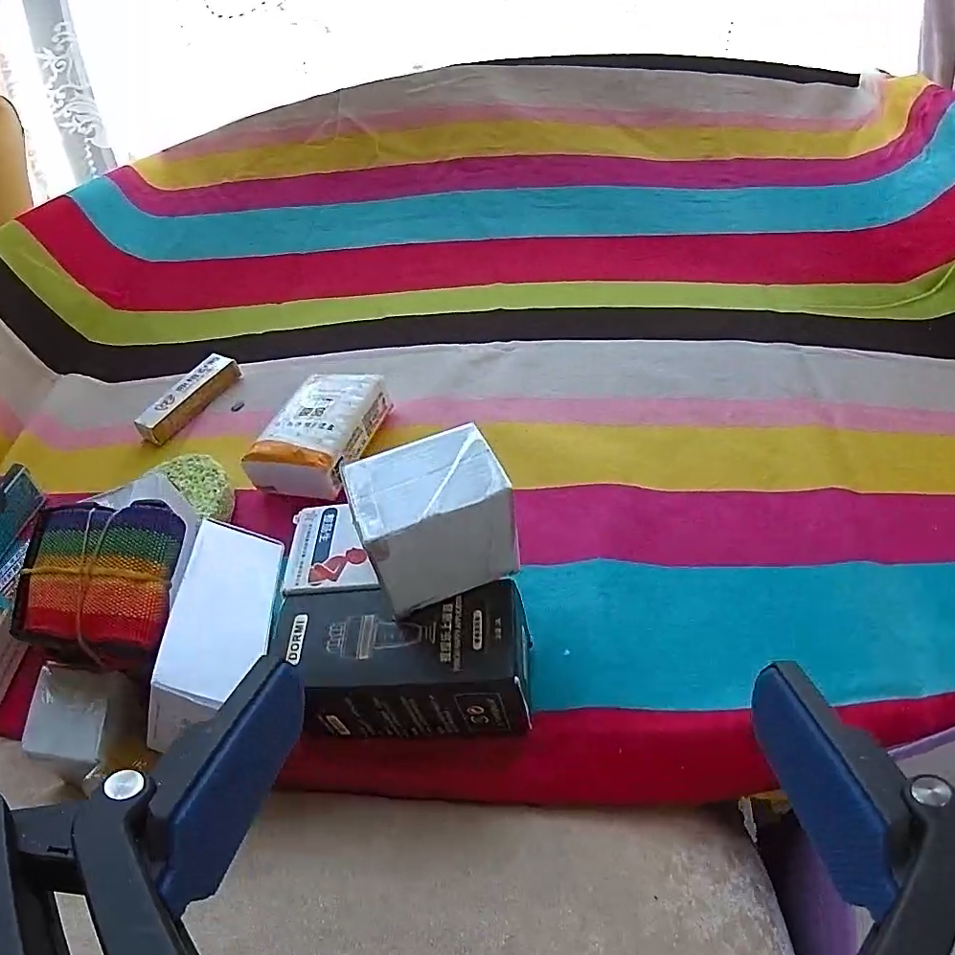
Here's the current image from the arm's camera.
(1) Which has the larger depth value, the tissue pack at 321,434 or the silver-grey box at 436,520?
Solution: the tissue pack
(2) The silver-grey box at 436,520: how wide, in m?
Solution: ~0.043 meters
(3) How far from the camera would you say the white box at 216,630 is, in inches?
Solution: ~6.7 inches
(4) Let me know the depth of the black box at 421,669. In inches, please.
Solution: ~6.6 inches
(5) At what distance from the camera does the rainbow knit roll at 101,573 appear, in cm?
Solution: ~16.4 centimeters
